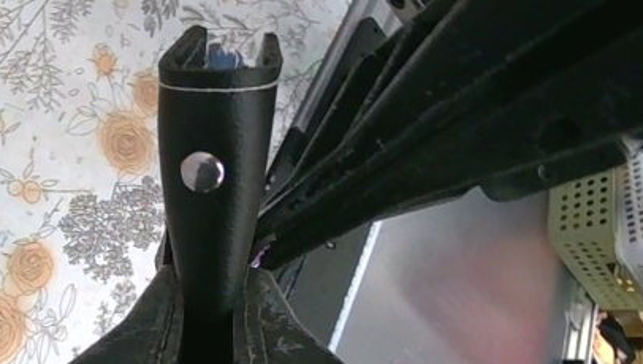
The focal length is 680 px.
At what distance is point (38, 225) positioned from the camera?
1.219 ft

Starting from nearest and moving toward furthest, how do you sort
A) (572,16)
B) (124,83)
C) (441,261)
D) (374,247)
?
1. (572,16)
2. (124,83)
3. (374,247)
4. (441,261)

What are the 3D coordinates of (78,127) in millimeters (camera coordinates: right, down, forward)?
(-150, -34, 404)

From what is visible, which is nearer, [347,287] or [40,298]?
[40,298]

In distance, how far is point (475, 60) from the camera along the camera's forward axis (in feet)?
0.50

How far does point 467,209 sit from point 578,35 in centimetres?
63.4

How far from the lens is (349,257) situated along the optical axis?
58.3cm

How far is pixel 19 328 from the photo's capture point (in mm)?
351

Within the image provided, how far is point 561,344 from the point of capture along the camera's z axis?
0.89 m

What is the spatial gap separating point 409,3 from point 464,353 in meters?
0.56

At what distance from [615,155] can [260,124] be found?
10.5cm

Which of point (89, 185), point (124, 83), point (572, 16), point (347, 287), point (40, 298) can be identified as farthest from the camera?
point (347, 287)

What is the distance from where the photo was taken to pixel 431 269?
686 millimetres

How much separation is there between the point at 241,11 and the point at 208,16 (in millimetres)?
38

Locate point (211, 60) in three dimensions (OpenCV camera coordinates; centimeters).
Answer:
(-1.8, -1.9, 10.8)

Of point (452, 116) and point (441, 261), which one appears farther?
point (441, 261)

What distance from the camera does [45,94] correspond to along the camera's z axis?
0.39m

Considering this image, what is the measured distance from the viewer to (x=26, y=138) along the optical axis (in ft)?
1.23

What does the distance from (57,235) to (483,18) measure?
30.5cm

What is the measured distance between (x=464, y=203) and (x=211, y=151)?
2.224 ft

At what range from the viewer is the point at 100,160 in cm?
41.2

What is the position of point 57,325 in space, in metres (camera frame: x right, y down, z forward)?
(-0.151, 0.082, 0.370)

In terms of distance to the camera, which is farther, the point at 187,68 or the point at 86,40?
the point at 86,40
